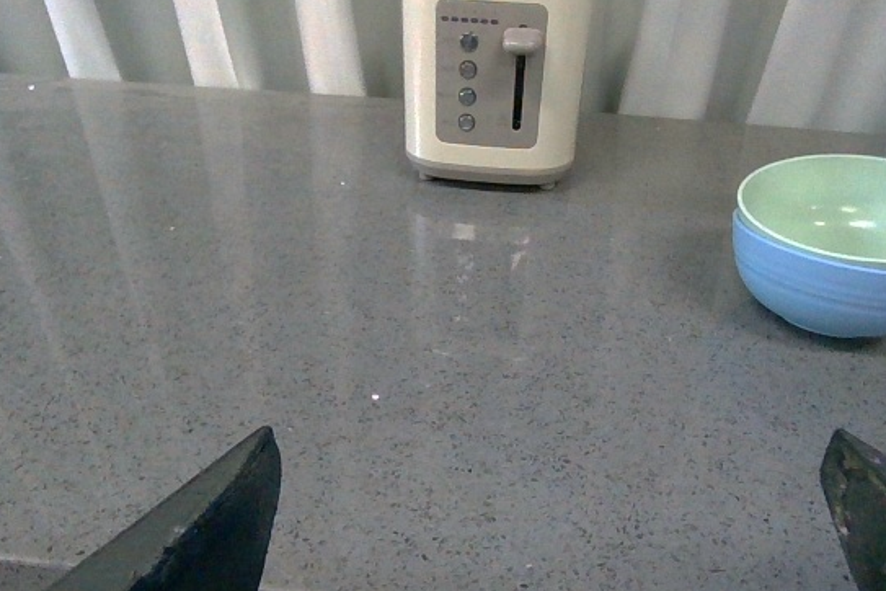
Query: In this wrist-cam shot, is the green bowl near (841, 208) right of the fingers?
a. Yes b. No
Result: a.
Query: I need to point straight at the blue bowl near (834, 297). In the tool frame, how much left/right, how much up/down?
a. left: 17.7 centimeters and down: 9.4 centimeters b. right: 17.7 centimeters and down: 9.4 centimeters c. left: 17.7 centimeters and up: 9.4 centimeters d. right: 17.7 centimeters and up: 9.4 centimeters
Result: b.
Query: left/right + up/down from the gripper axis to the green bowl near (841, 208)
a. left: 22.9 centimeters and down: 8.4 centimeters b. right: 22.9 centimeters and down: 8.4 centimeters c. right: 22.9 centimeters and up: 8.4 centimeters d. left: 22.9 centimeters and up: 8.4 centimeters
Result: b.
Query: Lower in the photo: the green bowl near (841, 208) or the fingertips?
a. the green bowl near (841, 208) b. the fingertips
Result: b.
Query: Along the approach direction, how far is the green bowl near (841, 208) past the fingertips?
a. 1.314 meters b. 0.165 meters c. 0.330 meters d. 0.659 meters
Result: c.
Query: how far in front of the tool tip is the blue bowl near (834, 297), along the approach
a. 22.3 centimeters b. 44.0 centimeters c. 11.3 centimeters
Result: a.
